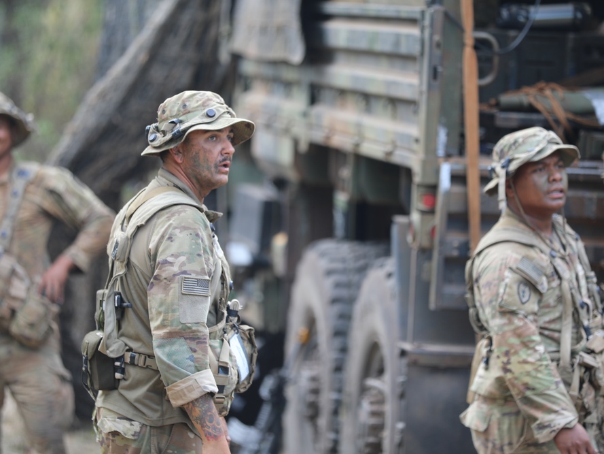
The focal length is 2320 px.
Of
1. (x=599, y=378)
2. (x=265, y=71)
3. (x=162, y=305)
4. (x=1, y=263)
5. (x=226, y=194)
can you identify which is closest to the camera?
(x=162, y=305)

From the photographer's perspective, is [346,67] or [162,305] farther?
[346,67]

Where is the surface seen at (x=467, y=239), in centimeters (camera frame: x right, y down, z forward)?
(71, 5, 992)

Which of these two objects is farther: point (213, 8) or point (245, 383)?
point (213, 8)

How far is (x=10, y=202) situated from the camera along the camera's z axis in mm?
11089

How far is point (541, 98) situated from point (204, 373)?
159 inches

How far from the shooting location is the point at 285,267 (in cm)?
1653

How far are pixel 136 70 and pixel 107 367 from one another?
31.2 ft

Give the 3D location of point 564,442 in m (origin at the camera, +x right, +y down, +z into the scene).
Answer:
(0.87, 0.71, 7.69)

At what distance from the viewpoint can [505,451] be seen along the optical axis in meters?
8.15

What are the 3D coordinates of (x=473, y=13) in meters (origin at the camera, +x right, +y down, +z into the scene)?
(0.81, -1.00, 10.92)

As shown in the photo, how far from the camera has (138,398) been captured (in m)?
7.22

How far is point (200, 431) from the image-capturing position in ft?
22.6

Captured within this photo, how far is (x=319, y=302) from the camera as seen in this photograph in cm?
1366

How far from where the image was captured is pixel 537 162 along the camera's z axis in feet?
27.0

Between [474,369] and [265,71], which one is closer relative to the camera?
[474,369]

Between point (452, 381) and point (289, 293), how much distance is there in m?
6.24

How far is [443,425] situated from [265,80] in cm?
569

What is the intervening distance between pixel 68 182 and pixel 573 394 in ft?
13.4

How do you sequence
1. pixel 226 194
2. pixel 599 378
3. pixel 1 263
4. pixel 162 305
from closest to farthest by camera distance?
pixel 162 305
pixel 599 378
pixel 1 263
pixel 226 194

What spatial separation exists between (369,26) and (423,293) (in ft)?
6.22

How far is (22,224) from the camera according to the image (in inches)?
437

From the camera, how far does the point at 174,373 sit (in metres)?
6.82
